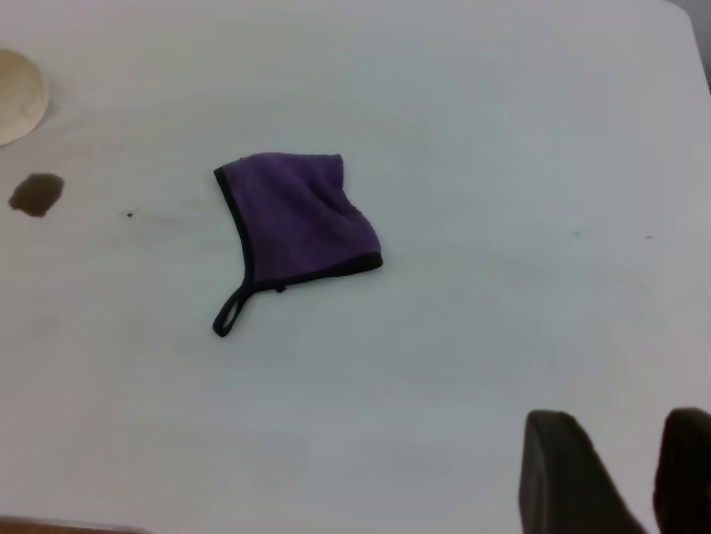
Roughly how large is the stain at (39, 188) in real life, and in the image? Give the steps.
Physical span ≈ 4.2 cm
Endpoints: (22, 212), (52, 173)
Apparent span = √((52 − 22)² + (212 − 173)²) = 49 px
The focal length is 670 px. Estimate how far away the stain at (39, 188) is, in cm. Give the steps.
Depth = focal length × physical span / apparent span = 670 × 4.2 / 49 = 57.4 cm
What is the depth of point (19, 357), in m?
0.50
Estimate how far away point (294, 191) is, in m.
0.57
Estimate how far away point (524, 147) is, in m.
0.61
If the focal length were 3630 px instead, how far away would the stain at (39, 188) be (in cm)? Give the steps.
Depth = focal length × physical span / apparent span = 3630 × 4.2 / 49 = 311.1 cm
